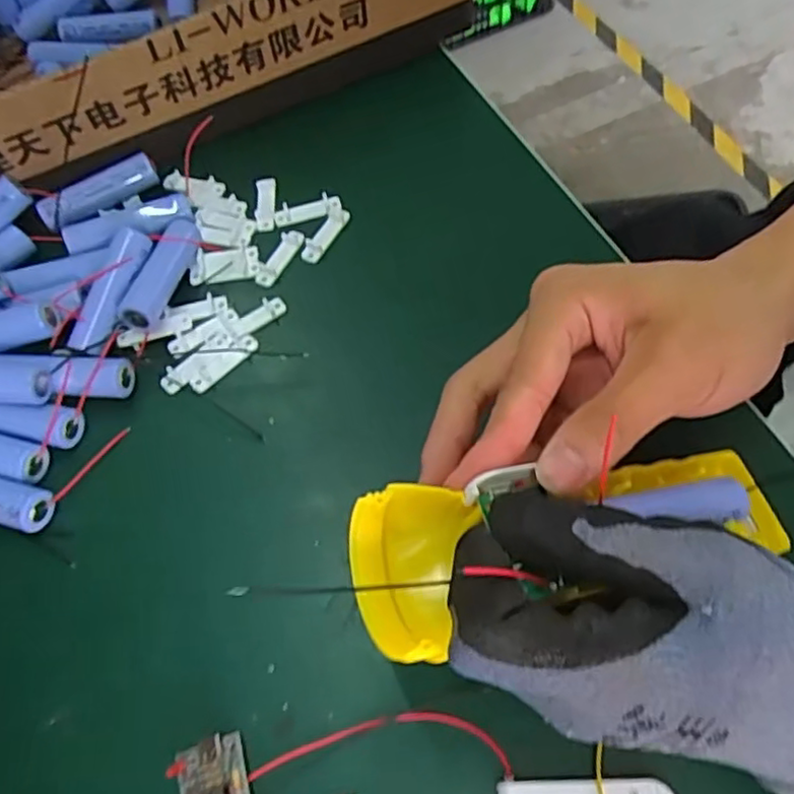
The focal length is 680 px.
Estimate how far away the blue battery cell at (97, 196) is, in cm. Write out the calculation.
Opposite edges: (41, 219), (154, 165)
Actual span ≈ 7.0 cm
Span in pixels = √((154 - 41)² + (219 - 165)²) = 125 px
Depth = focal length × actual span / span in pixels = 680 × 7.0 / 125 = 38.1 cm
